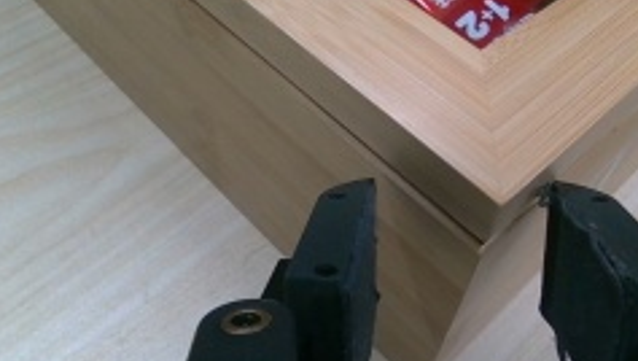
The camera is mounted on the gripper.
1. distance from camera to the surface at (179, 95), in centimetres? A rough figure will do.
Roughly 17 centimetres.
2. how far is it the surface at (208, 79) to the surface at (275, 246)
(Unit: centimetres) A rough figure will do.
approx 6 centimetres
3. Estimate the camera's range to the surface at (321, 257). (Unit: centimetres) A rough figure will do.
Roughly 8 centimetres.
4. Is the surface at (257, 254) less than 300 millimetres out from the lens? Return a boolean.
true
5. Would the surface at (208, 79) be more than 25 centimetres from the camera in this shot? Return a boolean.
false
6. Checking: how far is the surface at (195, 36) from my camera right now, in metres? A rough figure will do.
Close to 0.14 metres.
